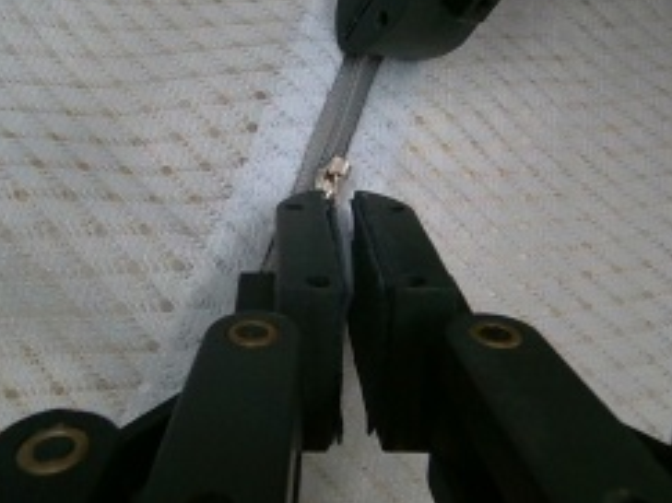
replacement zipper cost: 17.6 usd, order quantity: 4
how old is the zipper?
i can't tell how old the zipper is from a photo.

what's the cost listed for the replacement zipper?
17.6 usd

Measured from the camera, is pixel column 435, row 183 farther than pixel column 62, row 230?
yep

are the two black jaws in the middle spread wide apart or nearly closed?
they're nearly closed, with just a narrow gap between them.

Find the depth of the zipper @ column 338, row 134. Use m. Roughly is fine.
The zipper @ column 338, row 134 lies at roughly 0.12 m from the camera.

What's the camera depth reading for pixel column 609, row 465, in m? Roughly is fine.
The camera is separated from pixel column 609, row 465 by 0.05 m.

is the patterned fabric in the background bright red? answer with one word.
no

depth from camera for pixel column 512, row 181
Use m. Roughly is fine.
Pixel column 512, row 181 appears at a camera distance of 0.13 m.

